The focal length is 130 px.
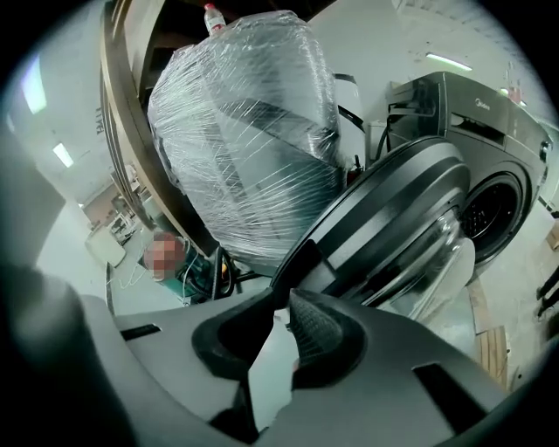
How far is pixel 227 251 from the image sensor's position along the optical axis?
70.2 cm

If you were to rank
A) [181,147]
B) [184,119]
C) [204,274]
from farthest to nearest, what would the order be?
1. [204,274]
2. [181,147]
3. [184,119]

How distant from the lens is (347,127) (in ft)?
2.62

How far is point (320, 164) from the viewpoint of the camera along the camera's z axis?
314 mm

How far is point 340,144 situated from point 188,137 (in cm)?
46.1

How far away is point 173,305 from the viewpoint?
0.65 m

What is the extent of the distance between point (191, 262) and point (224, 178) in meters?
0.56

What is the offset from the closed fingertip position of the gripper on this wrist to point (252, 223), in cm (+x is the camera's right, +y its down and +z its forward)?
(-9.9, -5.7, 36.2)

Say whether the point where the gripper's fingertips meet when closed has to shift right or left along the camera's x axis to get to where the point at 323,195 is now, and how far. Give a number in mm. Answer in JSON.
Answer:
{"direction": "right", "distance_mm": 125}

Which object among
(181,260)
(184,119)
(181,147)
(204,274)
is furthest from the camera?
(204,274)

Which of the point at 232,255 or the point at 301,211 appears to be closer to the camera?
the point at 301,211

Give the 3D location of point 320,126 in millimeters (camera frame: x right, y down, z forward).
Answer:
(94, -246, 276)

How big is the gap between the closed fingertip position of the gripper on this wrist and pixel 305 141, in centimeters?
31.7

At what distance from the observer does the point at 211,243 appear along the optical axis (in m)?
1.07

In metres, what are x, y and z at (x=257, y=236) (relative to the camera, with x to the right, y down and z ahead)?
(-0.098, 0.043, 0.507)

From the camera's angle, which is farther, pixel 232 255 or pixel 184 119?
pixel 232 255

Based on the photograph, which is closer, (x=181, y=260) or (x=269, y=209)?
(x=269, y=209)

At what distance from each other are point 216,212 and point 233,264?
0.46 m

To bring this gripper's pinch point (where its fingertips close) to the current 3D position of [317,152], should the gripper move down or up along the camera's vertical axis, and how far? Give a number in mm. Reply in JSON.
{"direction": "up", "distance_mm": 236}

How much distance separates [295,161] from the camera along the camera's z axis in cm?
30.8

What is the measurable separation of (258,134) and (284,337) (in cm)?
80.2

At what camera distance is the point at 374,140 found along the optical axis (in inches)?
34.70

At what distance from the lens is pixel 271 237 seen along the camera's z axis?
493 millimetres

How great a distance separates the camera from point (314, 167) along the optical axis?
315 mm

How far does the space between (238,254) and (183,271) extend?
317 mm

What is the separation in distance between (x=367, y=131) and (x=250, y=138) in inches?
45.33

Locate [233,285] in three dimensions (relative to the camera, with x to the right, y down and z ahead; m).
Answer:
(-0.299, 0.370, 0.744)
